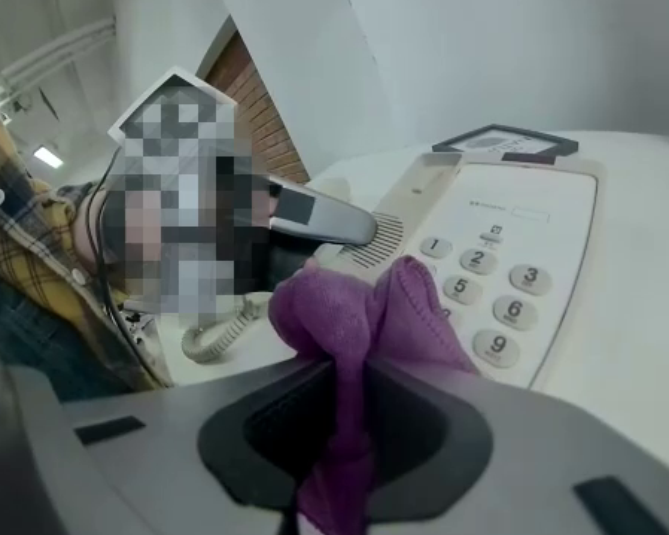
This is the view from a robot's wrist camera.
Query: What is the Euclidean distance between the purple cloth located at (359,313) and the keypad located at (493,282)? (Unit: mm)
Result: About 69 millimeters.
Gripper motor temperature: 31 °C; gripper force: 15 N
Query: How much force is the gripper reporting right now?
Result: The gripper is reporting a force of 15 N.
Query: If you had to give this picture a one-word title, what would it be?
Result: Telephone
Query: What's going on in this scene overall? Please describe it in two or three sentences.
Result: A gripper is holding a purple cloth in front of a pale desk phone on a white table. On the left, someone in a yellow plaid shirt is beside another gripper-like device, part of which is pixelated. Pale walls, a patch of brick and a ceiling light are visible in the background.
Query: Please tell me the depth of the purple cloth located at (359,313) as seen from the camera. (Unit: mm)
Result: About 109 millimeters.
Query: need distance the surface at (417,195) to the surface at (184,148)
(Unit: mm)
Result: About 167 millimeters.
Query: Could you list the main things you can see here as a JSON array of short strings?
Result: ["desk phone", "coiled phone cord", "purple cloth", "white table", "gripper jaws", "second handheld gripper", "plaid shirt", "brick wall", "ceiling light"]
